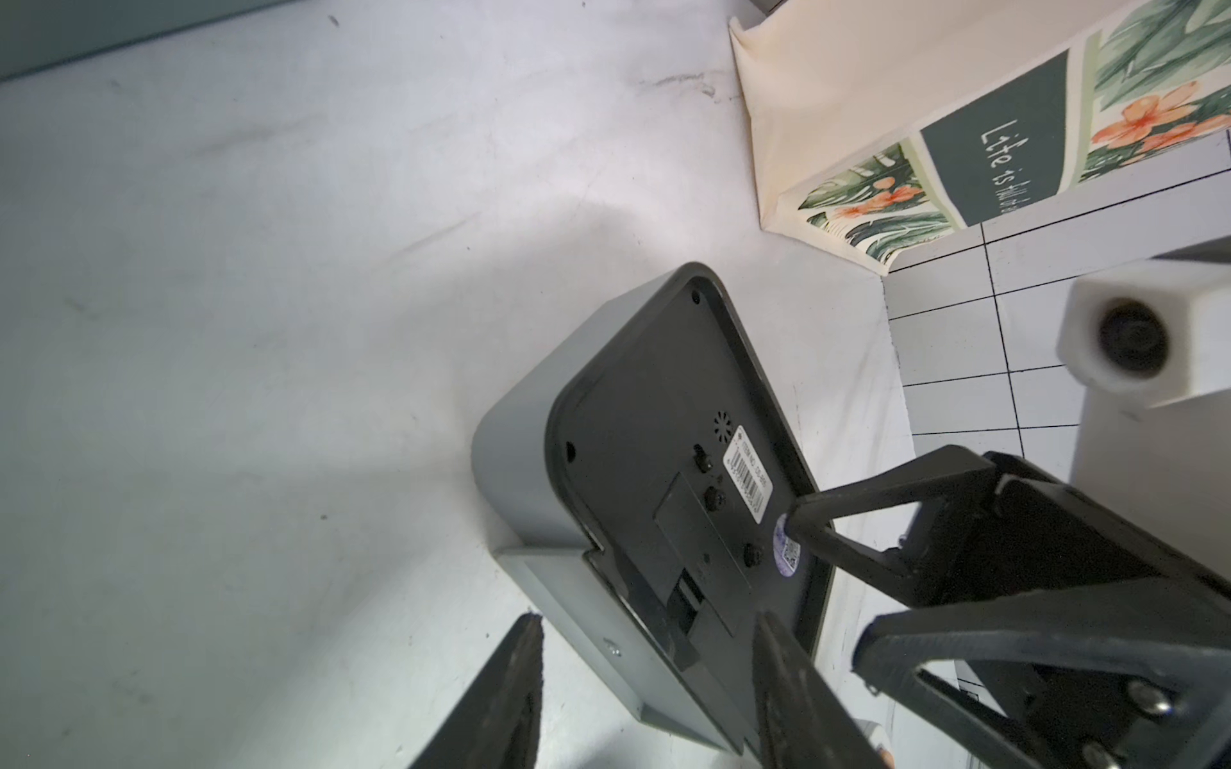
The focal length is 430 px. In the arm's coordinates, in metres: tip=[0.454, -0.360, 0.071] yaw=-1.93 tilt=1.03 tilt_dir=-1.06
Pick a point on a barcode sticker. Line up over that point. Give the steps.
Barcode sticker: pixel (741, 460)
Where the gripper would land: (544, 605)
Offset right in the picture ≈ 0.068 m
Offset up in the picture ≈ 0.040 m
Picture right, in the arm's axes = (cos(yaw), sin(yaw)) = (cos(-1.93), sin(-1.93)) = (-0.352, -0.936)
Picture up, in the arm's axes = (-sin(yaw), cos(yaw)) = (0.936, -0.352)
Move = offset right * picture right + offset up * picture up = 0.068 * (-0.352, -0.936) + 0.040 * (0.936, -0.352) = (0.014, -0.078) m
Target = tip + move = (0.454, -0.360) + (0.014, -0.078) = (0.468, -0.438) m
Length of the move = sqrt(0.014^2 + (-0.078)^2) = 0.079 m
Lined up to begin with (within 0.02 m)? 0.079 >= 0.02, so no
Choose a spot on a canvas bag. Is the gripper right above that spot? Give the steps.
Canvas bag: pixel (933, 113)
Where the gripper would land: (544, 605)
Offset right in the picture ≈ 0.162 m
Offset up in the picture ≈ 0.207 m
Picture right, in the arm's axes = (cos(yaw), sin(yaw)) = (cos(-1.93), sin(-1.93)) = (-0.352, -0.936)
Picture up, in the arm's axes = (-sin(yaw), cos(yaw)) = (0.936, -0.352)
Move = offset right * picture right + offset up * picture up = 0.162 * (-0.352, -0.936) + 0.207 * (0.936, -0.352) = (0.137, -0.224) m
Target = tip + move = (0.454, -0.360) + (0.137, -0.224) = (0.591, -0.584) m
Length of the move = sqrt(0.137^2 + (-0.224)^2) = 0.263 m
Lined up (within 0.02 m)? 0.263 >= 0.02, so no
